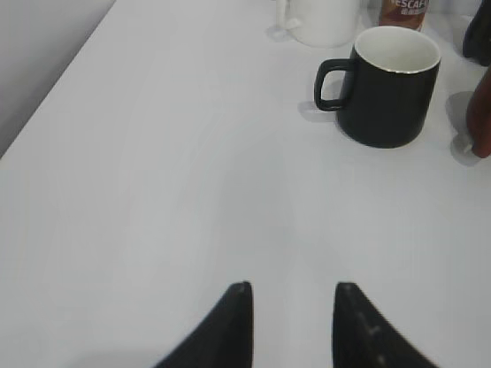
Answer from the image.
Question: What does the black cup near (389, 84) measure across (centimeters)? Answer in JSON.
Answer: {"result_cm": 10.6}

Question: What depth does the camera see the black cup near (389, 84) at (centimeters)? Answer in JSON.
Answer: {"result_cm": 37.2}

